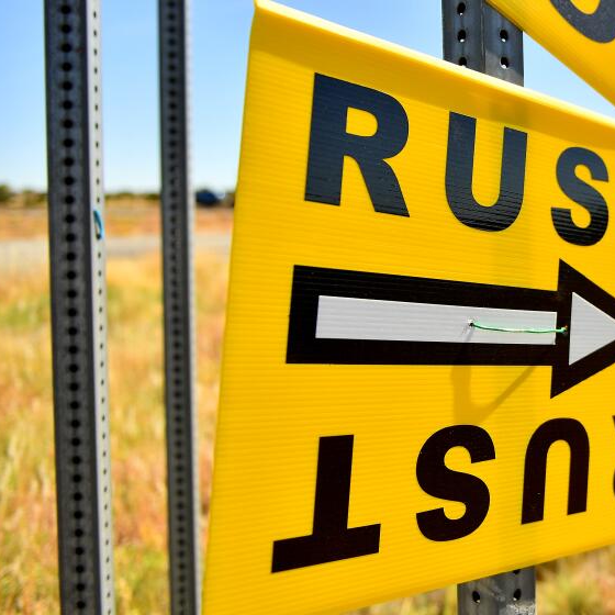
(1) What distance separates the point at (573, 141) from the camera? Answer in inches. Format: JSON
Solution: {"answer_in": 42.1}
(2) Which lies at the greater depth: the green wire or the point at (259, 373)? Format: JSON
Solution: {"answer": "green wire"}
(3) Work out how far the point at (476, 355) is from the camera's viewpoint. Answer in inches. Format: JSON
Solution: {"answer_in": 39.2}
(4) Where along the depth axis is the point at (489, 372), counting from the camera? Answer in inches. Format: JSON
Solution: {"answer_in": 39.6}
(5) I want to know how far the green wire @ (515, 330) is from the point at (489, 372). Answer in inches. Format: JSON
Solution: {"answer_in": 2.1}
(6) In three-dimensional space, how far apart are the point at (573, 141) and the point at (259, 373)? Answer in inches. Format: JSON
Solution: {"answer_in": 17.1}
